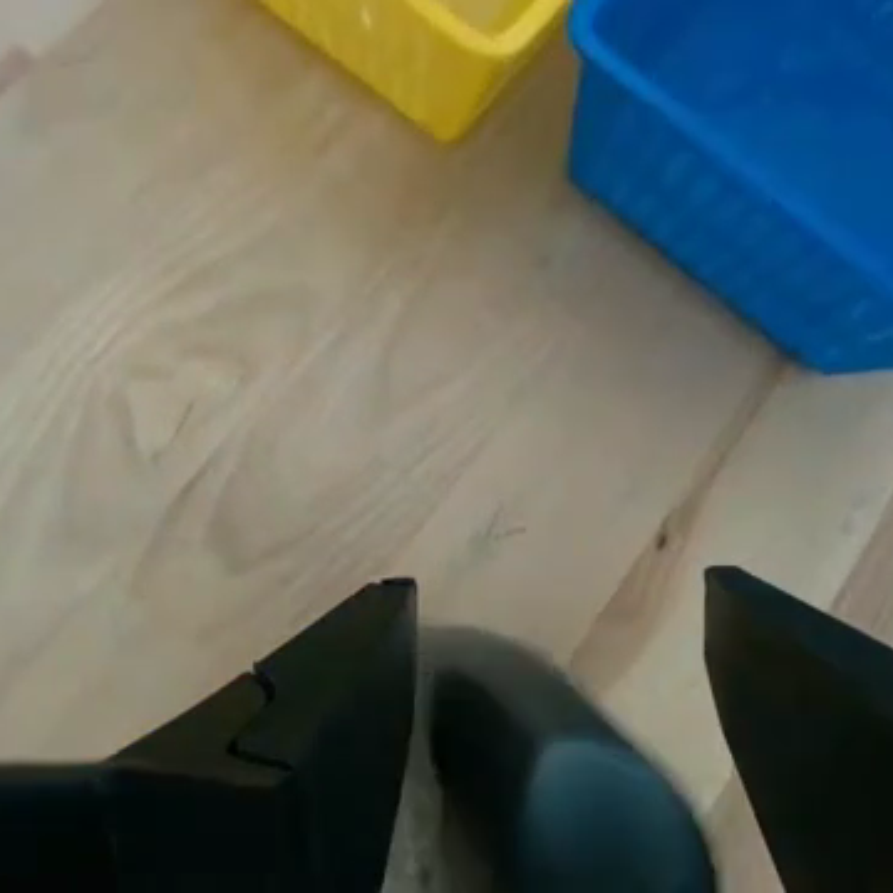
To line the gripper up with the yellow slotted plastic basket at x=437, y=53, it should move 1.9 cm to the left and 7.7 cm up.
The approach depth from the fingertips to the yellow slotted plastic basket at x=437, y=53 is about 8.4 cm.
